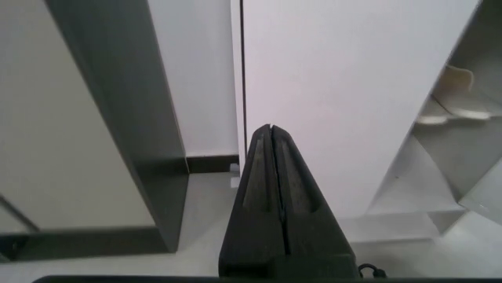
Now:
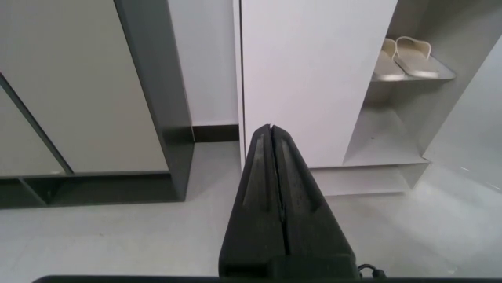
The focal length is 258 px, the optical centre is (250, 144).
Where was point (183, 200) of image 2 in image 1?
[175, 249]
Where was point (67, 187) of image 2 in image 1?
[37, 237]
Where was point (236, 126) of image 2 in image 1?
[236, 155]
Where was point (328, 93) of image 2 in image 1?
[355, 144]
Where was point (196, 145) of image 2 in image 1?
[191, 176]
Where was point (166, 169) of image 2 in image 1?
[153, 223]
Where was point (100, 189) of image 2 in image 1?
[76, 239]
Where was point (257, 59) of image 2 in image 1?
[266, 107]
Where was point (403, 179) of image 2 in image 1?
[432, 223]
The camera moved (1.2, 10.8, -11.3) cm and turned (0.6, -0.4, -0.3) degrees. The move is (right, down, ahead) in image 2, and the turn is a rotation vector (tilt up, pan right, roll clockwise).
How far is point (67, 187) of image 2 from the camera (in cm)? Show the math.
In image 1: (37, 237)
Lens distortion: small
Without the rotation = (37, 237) rotated by (-0.6, 0.4, 0.3) degrees = (39, 238)
Parallax in y = 238 - 187 = 51 px
Pixels from centre = 238 - 144 = 94 px
Depth = (focal length * move down - pixels from centre * move ahead) / parallax = (258 * 10.8 - 94 * (-11.3)) / 51 = (2786.4 - (-1062.2)) / 51 = 3848.6 / 51 = 75.5 cm
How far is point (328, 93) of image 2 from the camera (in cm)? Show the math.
In image 1: (355, 144)
Lens distortion: small
Without the rotation = (355, 144) rotated by (-0.6, 0.4, 0.3) degrees = (357, 147)
Parallax in y = 147 - 93 = 54 px
Pixels from centre = 147 - 144 = 3 px
Depth = (focal length * move down - pixels from centre * move ahead) / parallax = (258 * 10.8 - 3 * (-11.3)) / 54 = (2786.4 - (-33.9)) / 54 = 2820.3 / 54 = 52.2 cm
